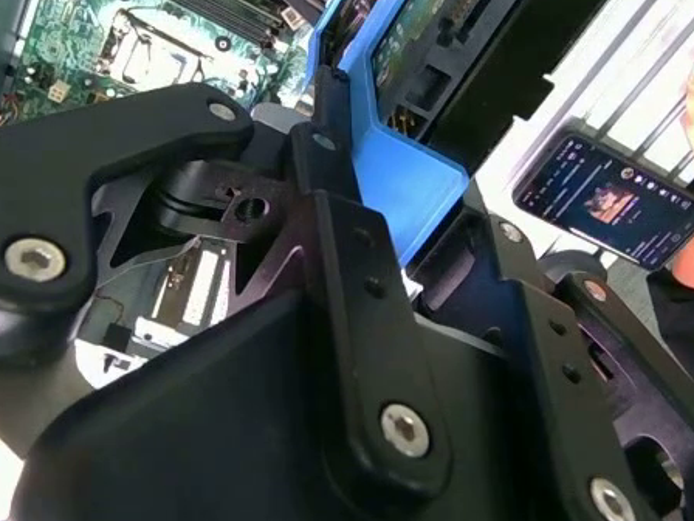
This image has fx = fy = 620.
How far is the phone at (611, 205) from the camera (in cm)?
54.3
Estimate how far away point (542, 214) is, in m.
0.513
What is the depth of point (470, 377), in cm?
8.6
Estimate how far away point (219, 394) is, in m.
0.066
